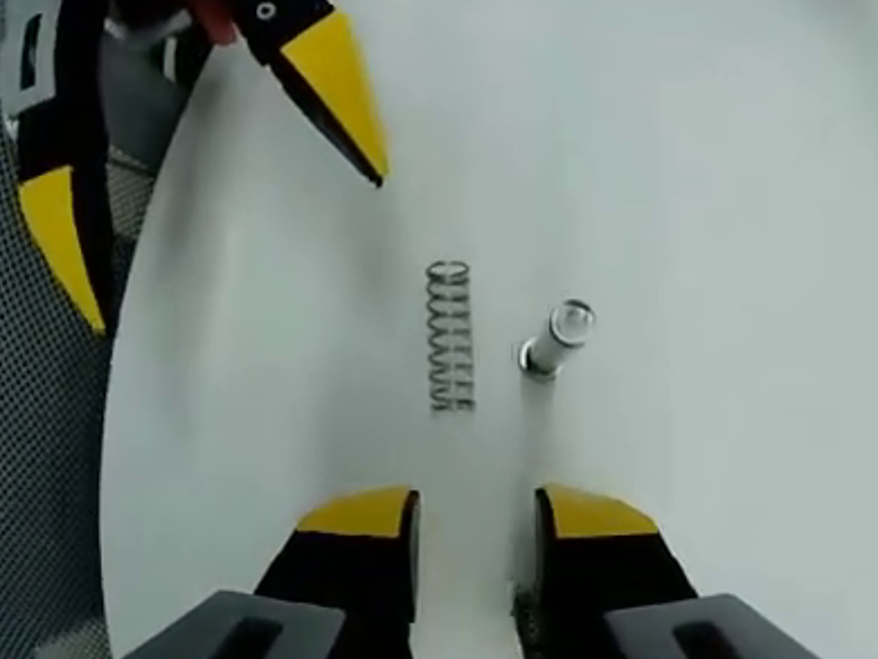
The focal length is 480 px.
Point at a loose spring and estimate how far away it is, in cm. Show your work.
Position in the image: (449, 333)
Edges: (447, 261), (452, 410)
Apparent size = √((452 - 447)² + (410 - 261)²) = 149 px
True size ≈ 5.5 cm
Distance = focal length · true size / apparent size = 480 · 5.5 / 149 = 17.7 cm
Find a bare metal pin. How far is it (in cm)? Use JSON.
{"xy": [554, 338], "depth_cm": 11.5}
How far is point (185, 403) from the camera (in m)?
0.165
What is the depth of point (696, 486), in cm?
15.0
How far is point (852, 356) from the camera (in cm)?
16.3
